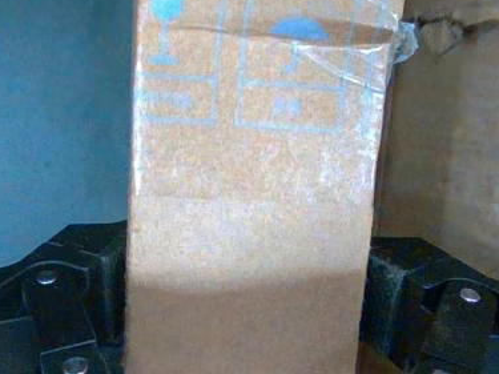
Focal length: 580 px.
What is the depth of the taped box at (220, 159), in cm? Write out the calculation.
Physical size ≈ 5.1 cm
Edge pixels: (133, 157), (374, 164)
Size in the image = √((374 - 133)² + (164 - 157)²) = 241 px
Depth = focal length × physical size / size in the image = 580 × 5.1 / 241 = 12.3 cm
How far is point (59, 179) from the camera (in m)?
0.255
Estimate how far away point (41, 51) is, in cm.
24.1
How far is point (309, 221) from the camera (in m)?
0.125
